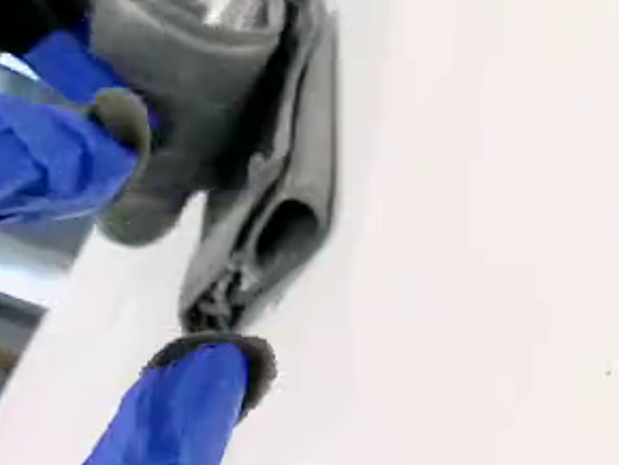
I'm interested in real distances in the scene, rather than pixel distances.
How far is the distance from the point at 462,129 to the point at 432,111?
31 mm

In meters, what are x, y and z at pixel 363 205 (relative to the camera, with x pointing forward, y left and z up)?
(0.368, -0.021, 0.010)

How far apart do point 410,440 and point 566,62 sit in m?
0.116

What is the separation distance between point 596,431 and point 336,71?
304 mm

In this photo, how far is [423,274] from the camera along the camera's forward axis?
0.975ft

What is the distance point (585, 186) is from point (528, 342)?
0.137ft

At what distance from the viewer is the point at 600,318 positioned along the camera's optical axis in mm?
214

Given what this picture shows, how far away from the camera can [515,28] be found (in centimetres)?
31.8

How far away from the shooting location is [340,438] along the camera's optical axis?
299mm

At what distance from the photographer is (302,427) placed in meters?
0.328

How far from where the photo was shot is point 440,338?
0.889ft

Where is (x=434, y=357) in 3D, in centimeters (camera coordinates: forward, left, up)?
(27.0, -3.5, -3.5)

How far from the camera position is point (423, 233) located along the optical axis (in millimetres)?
310

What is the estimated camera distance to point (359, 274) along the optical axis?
34.1 cm

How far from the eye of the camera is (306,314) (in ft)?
1.212

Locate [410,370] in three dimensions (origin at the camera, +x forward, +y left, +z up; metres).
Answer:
(0.279, -0.029, -0.040)
